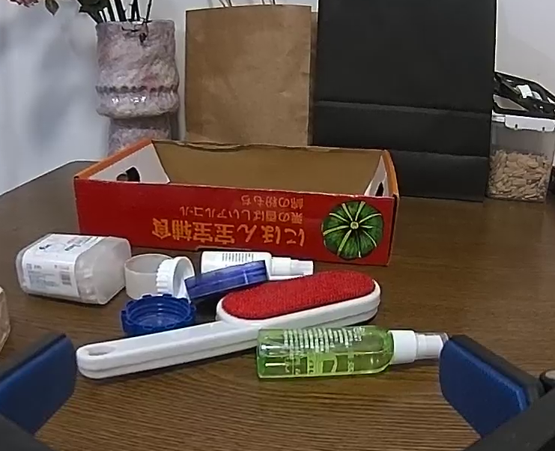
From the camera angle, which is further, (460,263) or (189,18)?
(189,18)

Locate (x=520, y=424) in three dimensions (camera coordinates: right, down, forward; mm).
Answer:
(37, 30, 74)

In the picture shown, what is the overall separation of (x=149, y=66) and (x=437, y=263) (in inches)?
19.87

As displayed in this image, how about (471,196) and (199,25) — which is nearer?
(471,196)

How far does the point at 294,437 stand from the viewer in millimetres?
298

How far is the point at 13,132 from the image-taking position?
98.6cm

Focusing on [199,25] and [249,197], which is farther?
[199,25]

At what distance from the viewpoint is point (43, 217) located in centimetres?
64.9

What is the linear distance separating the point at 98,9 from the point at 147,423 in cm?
67.1

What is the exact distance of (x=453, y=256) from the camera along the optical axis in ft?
1.837

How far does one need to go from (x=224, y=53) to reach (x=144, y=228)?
1.240 feet

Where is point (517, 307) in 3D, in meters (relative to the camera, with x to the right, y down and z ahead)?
(0.209, 0.072, 0.452)

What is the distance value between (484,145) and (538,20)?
0.250 meters

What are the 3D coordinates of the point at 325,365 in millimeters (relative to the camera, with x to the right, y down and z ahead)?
(31, 89, 347)

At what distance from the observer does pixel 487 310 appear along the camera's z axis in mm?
446

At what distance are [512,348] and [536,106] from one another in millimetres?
465

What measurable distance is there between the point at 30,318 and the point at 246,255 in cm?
19.1

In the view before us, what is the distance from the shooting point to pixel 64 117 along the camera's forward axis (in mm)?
958

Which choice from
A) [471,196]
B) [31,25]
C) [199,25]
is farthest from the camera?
[31,25]

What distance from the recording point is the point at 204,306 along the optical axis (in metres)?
0.437

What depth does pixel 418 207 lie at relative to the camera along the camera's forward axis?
724 millimetres

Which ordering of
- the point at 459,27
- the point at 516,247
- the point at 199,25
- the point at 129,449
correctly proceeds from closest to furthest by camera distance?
the point at 129,449
the point at 516,247
the point at 459,27
the point at 199,25

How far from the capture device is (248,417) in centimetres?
31.5
